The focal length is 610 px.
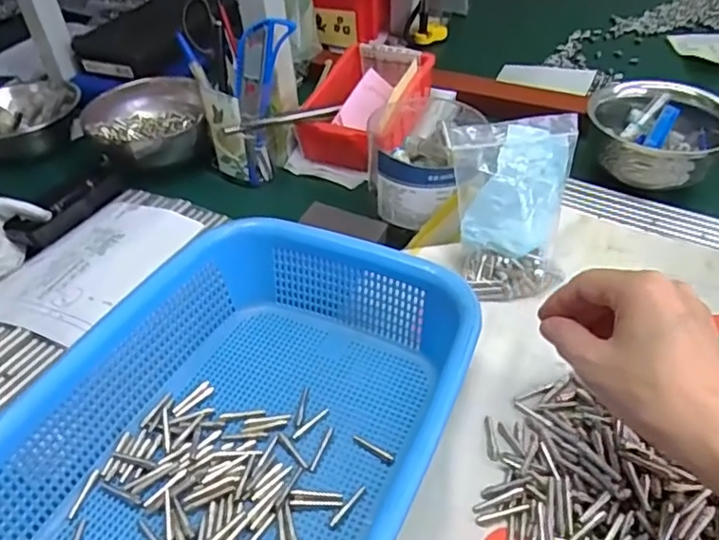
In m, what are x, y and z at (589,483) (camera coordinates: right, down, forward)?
(0.127, 0.118, 0.335)

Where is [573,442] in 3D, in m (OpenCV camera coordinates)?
(0.124, 0.100, 0.353)

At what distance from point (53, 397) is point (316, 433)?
0.498 feet

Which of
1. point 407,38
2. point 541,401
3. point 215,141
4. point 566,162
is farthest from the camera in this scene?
point 407,38

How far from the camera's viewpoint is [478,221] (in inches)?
17.55

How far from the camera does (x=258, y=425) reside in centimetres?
38.2

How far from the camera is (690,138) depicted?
1.801ft

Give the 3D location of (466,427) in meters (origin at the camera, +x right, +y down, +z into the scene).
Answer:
(0.067, 0.099, 0.380)

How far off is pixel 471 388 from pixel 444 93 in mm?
373

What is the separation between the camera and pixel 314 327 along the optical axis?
1.451 feet

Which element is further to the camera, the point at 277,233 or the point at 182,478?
the point at 277,233

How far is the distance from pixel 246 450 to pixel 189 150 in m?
0.332

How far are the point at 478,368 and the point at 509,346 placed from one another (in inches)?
1.20

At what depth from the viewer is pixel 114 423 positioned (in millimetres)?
376

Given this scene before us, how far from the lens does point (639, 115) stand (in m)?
0.565

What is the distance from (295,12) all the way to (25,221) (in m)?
0.346

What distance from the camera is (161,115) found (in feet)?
2.106

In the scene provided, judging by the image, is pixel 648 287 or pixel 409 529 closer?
pixel 648 287

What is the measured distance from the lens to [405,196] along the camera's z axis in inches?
18.48

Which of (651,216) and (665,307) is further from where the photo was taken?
(651,216)

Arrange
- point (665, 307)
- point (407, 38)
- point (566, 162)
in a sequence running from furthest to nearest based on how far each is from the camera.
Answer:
1. point (407, 38)
2. point (566, 162)
3. point (665, 307)

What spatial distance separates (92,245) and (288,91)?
0.229m

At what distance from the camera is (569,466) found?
0.346 meters
